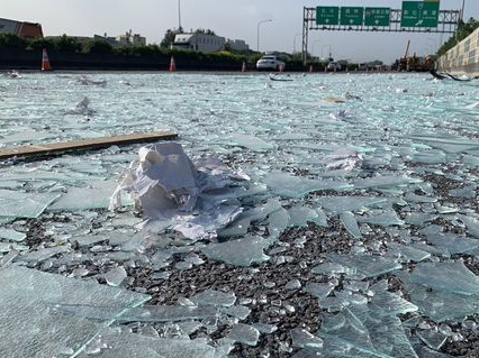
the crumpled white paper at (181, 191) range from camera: 36 inches.
